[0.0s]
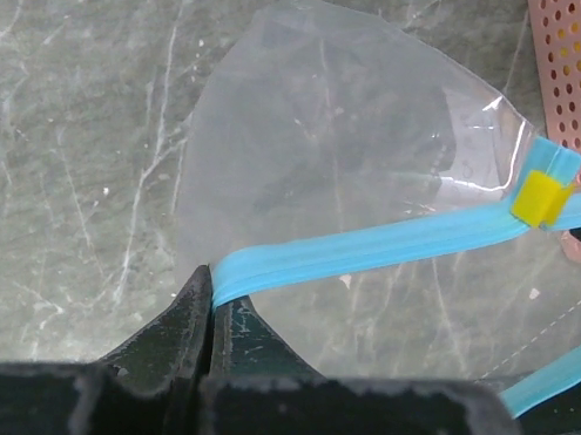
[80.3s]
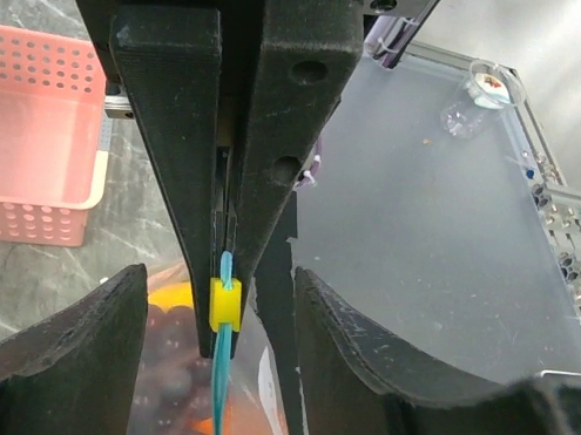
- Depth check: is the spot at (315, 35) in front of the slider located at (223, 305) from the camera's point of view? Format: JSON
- {"value": true}
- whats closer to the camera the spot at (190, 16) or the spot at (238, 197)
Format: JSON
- {"value": "spot at (190, 16)"}
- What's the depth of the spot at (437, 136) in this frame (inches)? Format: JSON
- {"value_in": 30.6}
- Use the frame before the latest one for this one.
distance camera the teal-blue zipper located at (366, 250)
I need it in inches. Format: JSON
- {"value_in": 5.7}
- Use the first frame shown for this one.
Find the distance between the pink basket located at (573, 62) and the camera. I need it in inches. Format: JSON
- {"value_in": 16.5}
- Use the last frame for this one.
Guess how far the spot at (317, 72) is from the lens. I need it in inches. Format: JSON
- {"value_in": 4.3}
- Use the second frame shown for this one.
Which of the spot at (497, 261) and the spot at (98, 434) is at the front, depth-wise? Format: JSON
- {"value": "spot at (98, 434)"}
